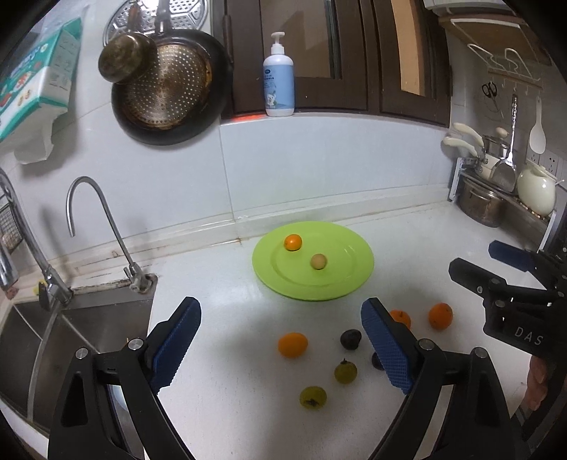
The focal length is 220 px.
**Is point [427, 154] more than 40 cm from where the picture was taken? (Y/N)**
Y

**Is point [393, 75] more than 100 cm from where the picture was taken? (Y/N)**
N

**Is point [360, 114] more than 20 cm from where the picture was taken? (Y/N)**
Y

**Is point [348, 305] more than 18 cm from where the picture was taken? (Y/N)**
Y

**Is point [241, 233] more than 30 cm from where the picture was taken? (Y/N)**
Y

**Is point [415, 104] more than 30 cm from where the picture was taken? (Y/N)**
Y

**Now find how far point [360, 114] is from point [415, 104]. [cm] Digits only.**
23.1

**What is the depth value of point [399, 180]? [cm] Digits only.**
52.1

